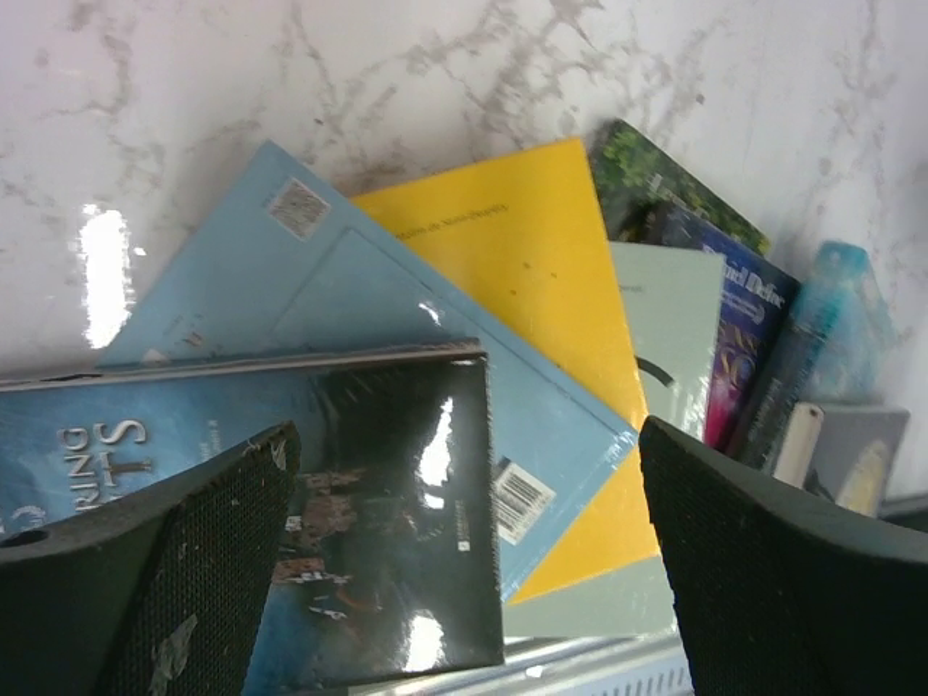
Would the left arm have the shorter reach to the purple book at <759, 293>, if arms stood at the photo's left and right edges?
No
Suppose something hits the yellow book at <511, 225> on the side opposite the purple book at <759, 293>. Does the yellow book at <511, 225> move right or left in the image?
Right
